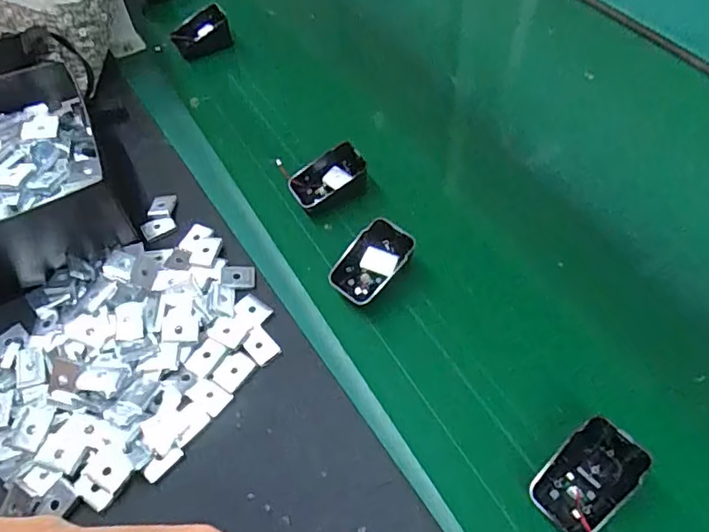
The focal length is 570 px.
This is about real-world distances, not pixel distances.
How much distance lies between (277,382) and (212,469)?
0.238 feet

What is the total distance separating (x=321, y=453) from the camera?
1.259 ft

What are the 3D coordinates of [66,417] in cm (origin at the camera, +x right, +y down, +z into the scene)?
(-19.9, 10.5, 39.3)

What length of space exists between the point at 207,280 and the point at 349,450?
0.180 meters

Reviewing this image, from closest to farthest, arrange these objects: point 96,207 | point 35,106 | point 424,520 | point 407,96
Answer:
point 424,520 → point 96,207 → point 35,106 → point 407,96

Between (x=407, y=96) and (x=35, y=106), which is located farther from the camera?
(x=407, y=96)

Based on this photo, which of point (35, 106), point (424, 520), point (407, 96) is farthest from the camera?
point (407, 96)

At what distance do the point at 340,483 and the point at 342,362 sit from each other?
0.290 ft

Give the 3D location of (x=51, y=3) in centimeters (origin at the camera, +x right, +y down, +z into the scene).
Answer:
(-29.5, -25.6, 55.6)

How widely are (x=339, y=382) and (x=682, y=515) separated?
0.236 metres

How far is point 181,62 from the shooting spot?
0.694m

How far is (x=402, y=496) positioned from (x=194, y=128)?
0.430 metres

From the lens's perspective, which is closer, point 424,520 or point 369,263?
point 424,520

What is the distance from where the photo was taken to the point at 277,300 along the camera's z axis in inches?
18.05

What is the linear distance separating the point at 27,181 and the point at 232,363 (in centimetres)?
22.6

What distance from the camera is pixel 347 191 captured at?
0.515 meters

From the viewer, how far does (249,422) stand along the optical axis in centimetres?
40.1

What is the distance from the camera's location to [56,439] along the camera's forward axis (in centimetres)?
38.5

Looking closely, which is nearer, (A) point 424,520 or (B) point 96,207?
(A) point 424,520

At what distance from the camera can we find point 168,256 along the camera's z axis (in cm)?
48.4

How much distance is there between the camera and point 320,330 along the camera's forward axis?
1.449ft

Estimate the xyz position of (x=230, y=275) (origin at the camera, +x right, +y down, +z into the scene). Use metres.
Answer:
(-0.101, 0.008, 0.466)

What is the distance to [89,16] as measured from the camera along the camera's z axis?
594 mm
